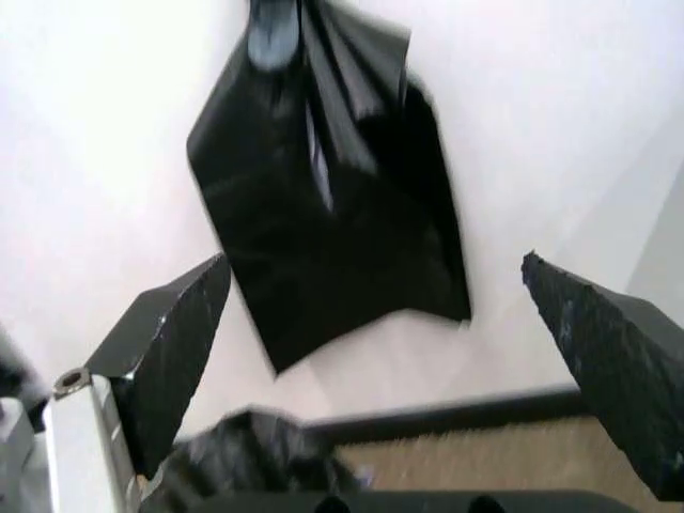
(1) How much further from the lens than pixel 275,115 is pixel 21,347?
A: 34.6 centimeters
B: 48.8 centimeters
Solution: A: 34.6 centimeters
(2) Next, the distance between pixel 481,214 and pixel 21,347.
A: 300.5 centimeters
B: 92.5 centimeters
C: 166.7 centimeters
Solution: B: 92.5 centimeters
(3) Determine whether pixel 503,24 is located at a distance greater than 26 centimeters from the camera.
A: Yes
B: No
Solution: A: Yes
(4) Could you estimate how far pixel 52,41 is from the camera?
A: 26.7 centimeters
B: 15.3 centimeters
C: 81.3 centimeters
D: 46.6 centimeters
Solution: D: 46.6 centimeters
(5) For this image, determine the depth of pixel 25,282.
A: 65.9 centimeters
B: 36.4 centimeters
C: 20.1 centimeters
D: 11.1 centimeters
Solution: A: 65.9 centimeters
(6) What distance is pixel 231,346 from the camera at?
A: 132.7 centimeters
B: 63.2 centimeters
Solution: B: 63.2 centimeters
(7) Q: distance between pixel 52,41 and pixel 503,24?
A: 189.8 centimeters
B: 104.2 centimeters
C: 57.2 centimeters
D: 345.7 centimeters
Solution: C: 57.2 centimeters
